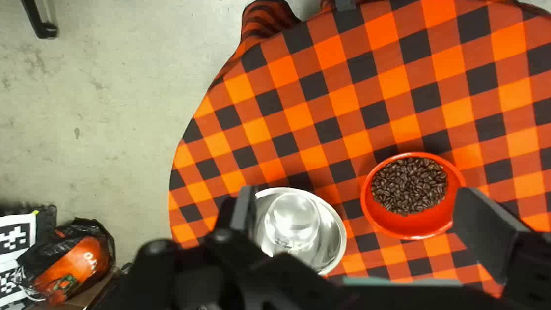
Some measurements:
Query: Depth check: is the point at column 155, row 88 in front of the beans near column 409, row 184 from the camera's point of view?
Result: no
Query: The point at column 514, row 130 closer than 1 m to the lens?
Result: yes
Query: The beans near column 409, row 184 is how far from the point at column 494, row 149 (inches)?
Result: About 5.7 in, straight-line.
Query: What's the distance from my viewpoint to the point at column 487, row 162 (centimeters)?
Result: Its depth is about 59.2 cm.
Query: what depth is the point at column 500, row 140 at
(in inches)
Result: About 22.5 in.
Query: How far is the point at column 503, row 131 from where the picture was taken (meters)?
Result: The point at column 503, row 131 sits about 0.567 m away.
